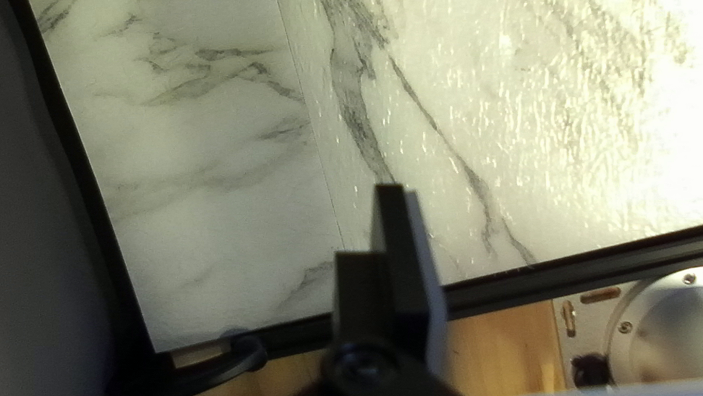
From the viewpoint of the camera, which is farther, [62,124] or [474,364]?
[474,364]

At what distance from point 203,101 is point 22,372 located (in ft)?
0.673

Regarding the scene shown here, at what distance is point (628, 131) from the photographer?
1.783 feet

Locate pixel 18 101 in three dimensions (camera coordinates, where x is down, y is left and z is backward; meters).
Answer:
(-0.061, 0.210, -0.493)

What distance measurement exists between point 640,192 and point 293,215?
0.238 metres

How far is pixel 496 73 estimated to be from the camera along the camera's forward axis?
0.529m

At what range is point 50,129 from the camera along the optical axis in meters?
0.525

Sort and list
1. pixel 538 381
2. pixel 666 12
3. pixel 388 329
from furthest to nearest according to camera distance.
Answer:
pixel 538 381 → pixel 666 12 → pixel 388 329

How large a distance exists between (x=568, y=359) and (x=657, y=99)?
0.650 feet

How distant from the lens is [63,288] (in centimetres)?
51.0

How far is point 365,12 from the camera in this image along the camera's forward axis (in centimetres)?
51.4

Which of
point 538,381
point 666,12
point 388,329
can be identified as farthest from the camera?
point 538,381

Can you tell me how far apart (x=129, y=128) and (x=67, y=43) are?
6.7 cm

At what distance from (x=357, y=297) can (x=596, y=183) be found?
45.8cm

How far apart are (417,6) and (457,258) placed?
0.176 meters

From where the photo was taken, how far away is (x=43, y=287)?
485 mm

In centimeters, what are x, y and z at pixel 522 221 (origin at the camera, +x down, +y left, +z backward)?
(1.7, -11.8, -56.0)

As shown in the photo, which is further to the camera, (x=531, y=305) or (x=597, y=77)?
(x=531, y=305)

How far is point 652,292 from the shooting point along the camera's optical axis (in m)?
0.563

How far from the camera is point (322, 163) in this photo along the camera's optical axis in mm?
543

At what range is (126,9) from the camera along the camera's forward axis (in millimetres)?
508

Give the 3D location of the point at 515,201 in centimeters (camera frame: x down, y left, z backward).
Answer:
(0.3, -11.2, -55.6)

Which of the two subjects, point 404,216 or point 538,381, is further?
point 538,381
